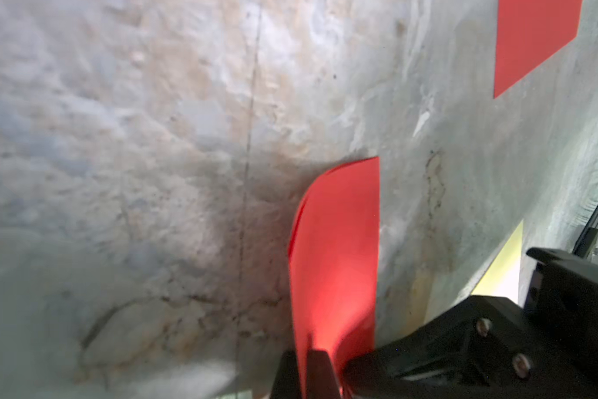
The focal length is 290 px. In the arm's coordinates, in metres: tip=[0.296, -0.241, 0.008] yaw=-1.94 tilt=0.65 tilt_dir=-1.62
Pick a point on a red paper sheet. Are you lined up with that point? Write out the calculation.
Red paper sheet: at (333, 246)
Where the gripper would land, going straight down: (295, 355)
Offset right in the picture ~ 0.015 m
Offset up in the picture ~ 0.034 m
Picture right, in the arm's axes = (cos(yaw), sin(yaw)) = (cos(-1.94), sin(-1.94)) = (-0.361, -0.933)
Picture up, in the arm's axes = (-sin(yaw), cos(yaw)) = (0.933, -0.361)
Move = offset right * picture right + offset up * picture up = 0.015 * (-0.361, -0.933) + 0.034 * (0.933, -0.361) = (0.026, -0.026) m
Target = tip + move = (0.296, -0.241) + (0.026, -0.026) = (0.322, -0.267) m
Distance to move = sqrt(0.026**2 + (-0.026)**2) = 0.037 m
Lined up (within 0.02 m)? 0.037 >= 0.02, so no
